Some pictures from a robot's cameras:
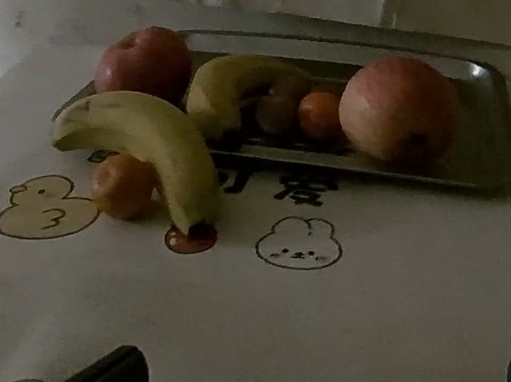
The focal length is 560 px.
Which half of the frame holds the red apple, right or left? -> Right.
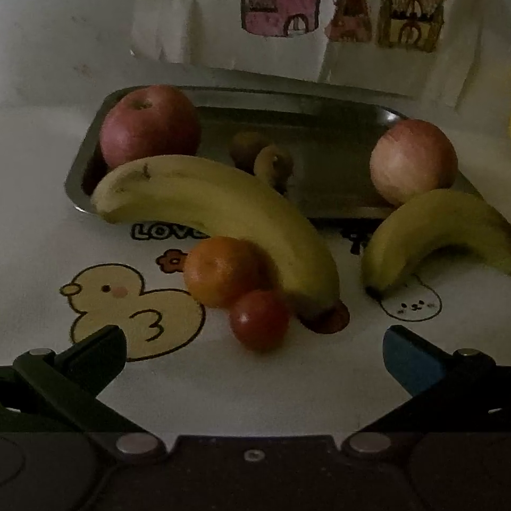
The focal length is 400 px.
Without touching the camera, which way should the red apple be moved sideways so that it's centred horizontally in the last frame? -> Right.
